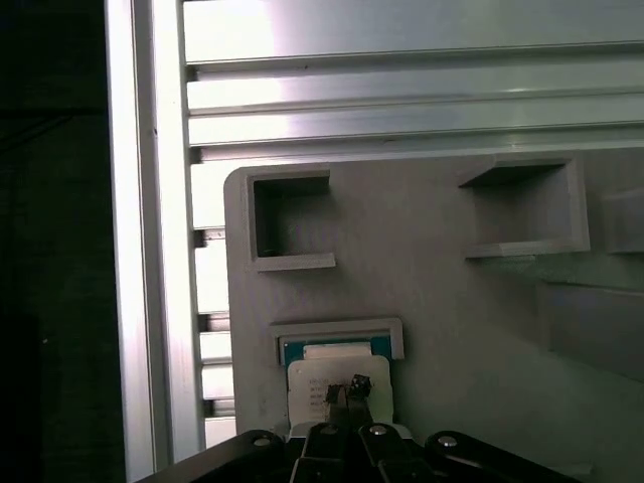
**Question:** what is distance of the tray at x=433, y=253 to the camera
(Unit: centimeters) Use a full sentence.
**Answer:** From the viewpoint of this photo, the tray at x=433, y=253 is 18.3 cm away.

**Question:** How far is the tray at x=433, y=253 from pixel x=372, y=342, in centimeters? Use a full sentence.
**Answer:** Between the tray at x=433, y=253 and pixel x=372, y=342, the distance is 5.0 cm.

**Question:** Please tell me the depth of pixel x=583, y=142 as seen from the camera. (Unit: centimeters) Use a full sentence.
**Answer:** From where the picture was taken, pixel x=583, y=142 is about 19.4 cm away.

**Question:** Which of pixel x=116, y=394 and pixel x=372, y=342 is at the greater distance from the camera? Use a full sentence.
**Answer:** When pixel x=116, y=394 and pixel x=372, y=342 are compared by camera distance, the farther is pixel x=116, y=394.

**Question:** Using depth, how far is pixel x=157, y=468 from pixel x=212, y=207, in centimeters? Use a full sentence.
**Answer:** Pixel x=157, y=468 and pixel x=212, y=207 sit about 12.5 cm from each other.

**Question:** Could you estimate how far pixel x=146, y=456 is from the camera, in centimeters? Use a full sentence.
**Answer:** The range from the camera to pixel x=146, y=456 is 18.5 cm.

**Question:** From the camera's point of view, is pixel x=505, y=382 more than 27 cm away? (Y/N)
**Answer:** N

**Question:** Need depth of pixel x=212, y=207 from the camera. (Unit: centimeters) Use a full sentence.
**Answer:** The distance between the lens and pixel x=212, y=207 is 19.0 cm.

